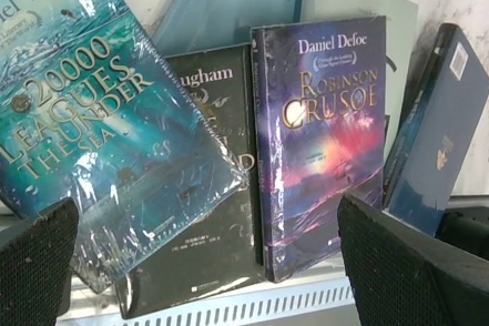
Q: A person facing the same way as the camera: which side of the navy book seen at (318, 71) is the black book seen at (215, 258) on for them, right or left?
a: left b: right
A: a
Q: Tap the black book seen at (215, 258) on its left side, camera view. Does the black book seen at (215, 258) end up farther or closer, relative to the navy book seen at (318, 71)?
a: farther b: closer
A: b
